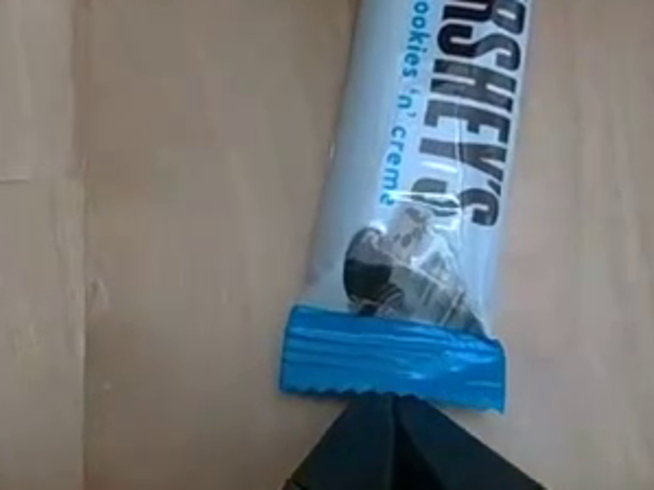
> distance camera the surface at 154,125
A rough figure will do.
12 centimetres.
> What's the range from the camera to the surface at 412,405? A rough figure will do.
10 centimetres.
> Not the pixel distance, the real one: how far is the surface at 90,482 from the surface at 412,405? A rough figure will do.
5 centimetres.
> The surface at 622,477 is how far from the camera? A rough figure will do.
11 centimetres.
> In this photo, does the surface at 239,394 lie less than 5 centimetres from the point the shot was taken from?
Nope.
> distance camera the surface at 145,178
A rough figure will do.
12 centimetres.
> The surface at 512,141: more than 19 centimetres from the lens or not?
Nope.
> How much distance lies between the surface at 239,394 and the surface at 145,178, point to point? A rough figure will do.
4 centimetres.
